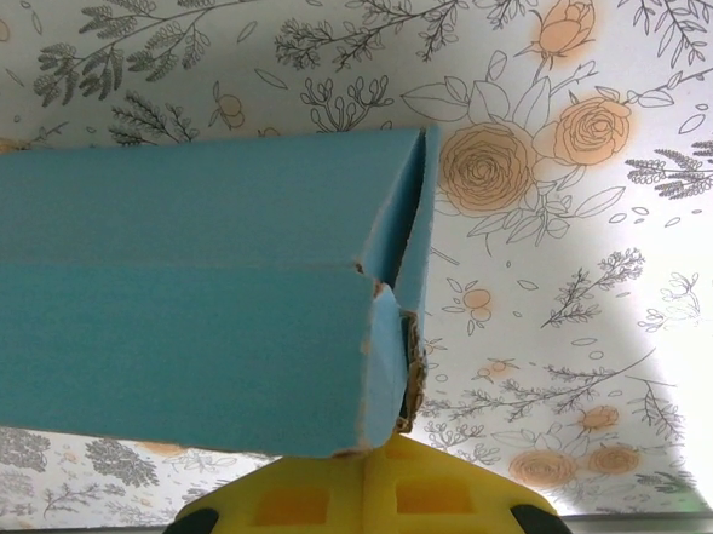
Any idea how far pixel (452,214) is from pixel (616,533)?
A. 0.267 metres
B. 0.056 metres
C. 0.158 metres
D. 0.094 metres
A
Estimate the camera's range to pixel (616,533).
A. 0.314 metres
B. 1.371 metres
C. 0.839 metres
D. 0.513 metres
A
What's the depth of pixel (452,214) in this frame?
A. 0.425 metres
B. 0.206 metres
B
